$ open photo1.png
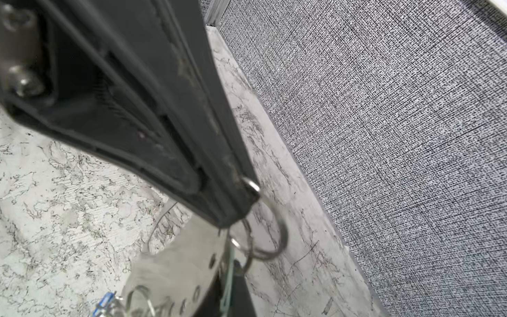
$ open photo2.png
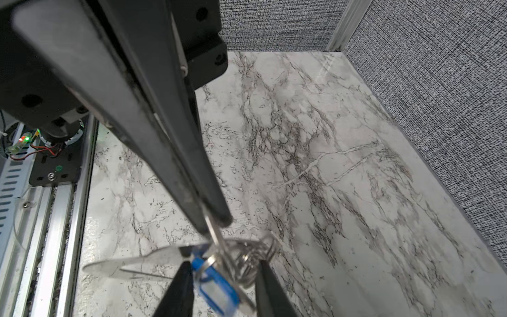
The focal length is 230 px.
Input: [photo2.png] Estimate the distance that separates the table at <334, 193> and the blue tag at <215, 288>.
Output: 436 millimetres
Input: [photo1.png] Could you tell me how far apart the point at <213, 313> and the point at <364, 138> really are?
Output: 600 millimetres
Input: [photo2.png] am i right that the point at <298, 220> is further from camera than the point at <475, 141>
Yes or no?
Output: no
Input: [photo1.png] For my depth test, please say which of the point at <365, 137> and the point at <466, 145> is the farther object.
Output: the point at <365, 137>
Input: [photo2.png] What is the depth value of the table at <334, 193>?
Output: 482 millimetres
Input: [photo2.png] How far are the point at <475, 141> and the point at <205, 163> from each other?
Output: 663 millimetres
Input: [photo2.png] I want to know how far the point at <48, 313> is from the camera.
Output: 279 millimetres
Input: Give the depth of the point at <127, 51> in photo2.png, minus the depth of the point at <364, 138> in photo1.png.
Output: -533 millimetres
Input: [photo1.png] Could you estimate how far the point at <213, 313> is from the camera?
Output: 69 millimetres
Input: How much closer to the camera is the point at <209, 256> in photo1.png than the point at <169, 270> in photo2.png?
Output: 236 millimetres
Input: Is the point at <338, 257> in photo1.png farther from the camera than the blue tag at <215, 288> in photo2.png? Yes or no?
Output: yes
